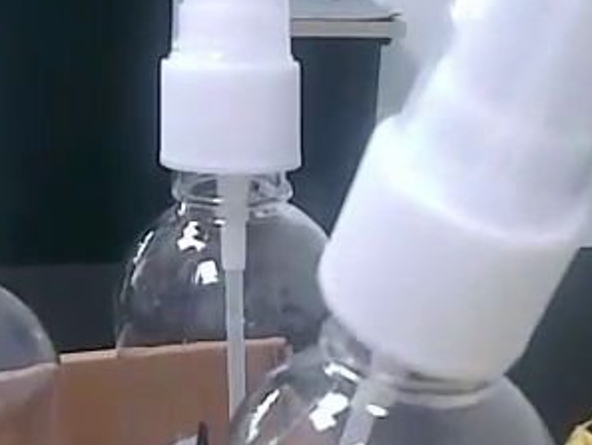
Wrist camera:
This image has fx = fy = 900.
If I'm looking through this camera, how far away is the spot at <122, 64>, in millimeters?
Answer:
It's about 587 mm away.
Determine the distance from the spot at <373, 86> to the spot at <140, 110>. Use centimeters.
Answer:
I'd say 108.4 cm.
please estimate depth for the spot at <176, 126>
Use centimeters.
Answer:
Approximately 14.2 cm.
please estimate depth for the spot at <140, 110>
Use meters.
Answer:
Roughly 0.600 m.
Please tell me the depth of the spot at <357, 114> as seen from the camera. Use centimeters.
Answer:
The depth is 165.4 cm.
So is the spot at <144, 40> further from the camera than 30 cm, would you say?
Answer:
Yes.
